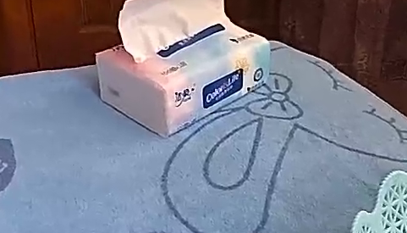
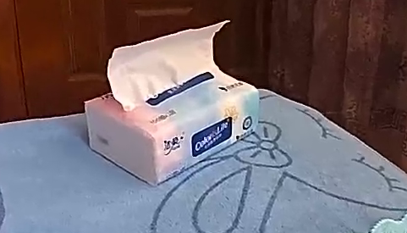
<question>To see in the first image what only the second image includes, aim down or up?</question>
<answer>Up</answer>
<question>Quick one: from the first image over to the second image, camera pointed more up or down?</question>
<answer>Up</answer>
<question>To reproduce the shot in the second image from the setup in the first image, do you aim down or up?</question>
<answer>Up</answer>
